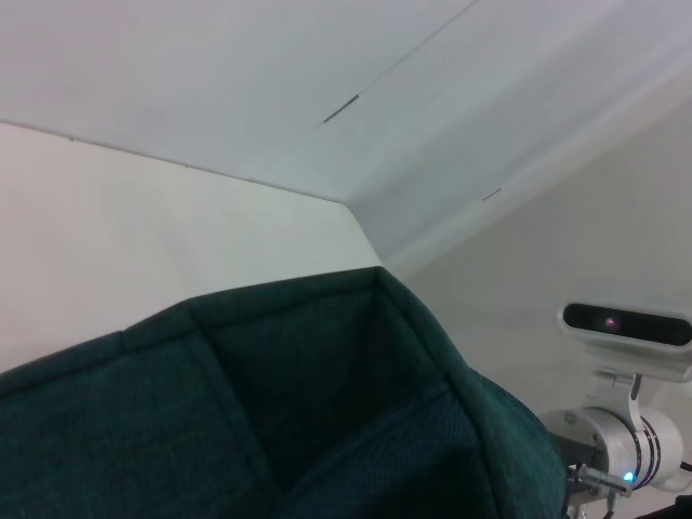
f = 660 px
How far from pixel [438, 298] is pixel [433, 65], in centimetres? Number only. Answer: 86.4
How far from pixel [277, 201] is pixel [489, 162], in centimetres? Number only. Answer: 46.2
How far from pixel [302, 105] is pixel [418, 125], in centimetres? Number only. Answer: 21.5
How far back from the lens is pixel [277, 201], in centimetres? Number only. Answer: 65.9
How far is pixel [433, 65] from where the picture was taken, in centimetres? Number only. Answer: 61.6
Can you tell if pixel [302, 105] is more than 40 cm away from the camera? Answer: yes
